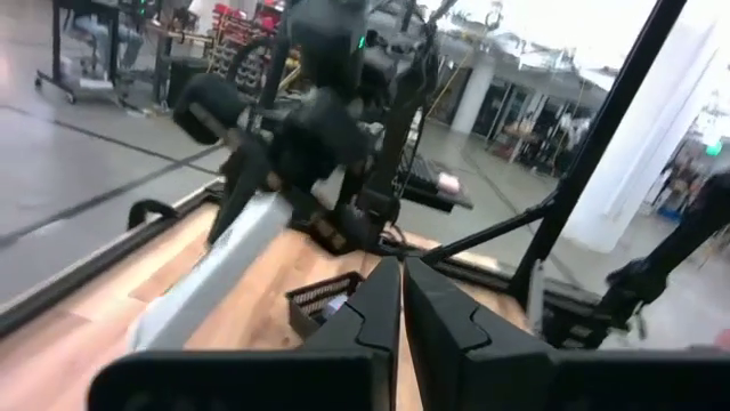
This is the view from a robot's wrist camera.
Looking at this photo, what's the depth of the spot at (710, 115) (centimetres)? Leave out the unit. 355.3
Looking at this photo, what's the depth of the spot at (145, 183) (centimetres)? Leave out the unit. 205.9
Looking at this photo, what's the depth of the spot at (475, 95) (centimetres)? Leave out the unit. 443.2
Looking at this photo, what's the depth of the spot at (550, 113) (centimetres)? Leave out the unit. 434.6
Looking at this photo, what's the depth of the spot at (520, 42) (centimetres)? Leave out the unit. 413.0
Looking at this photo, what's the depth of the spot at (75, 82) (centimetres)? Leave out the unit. 280.5
